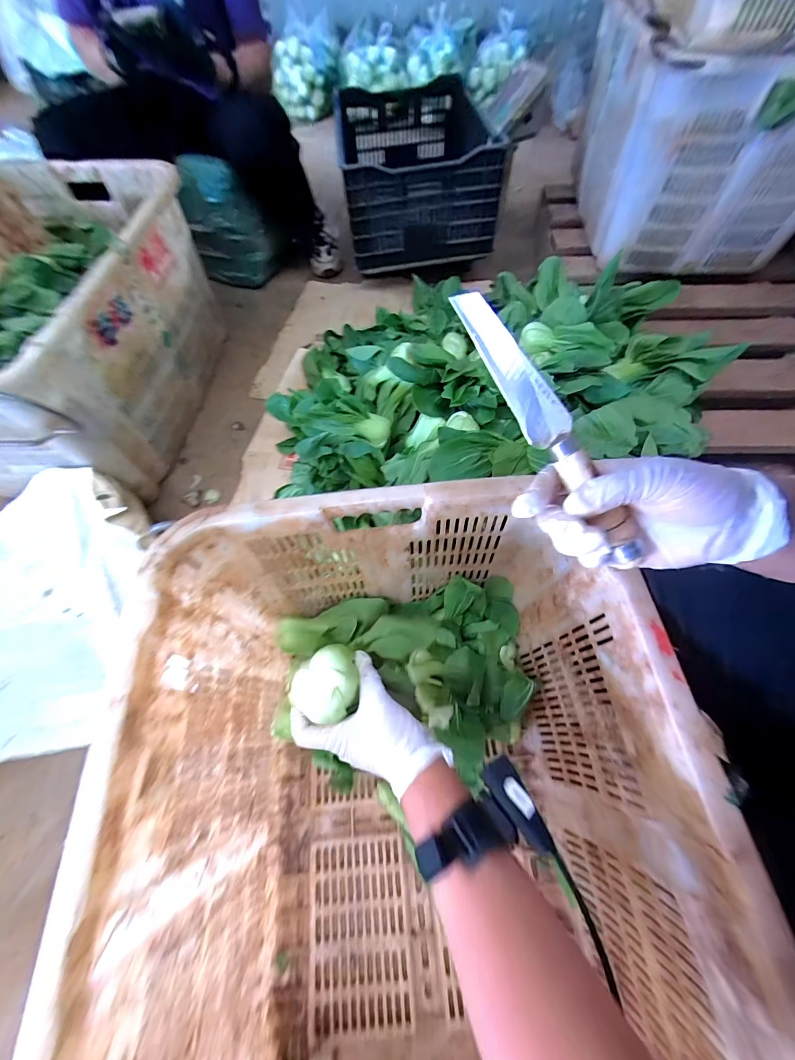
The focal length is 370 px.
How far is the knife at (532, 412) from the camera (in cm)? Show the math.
Opposite edges: (459, 294), (638, 563)
Actual size across the line of sight ≈ 20.5 cm
Size in pixels = √((638 − 459)² + (563 − 294)²) = 323 px
Depth = focal length × actual size ÷ size in pixels = 370 × 20.5 ÷ 323 = 23.5 cm
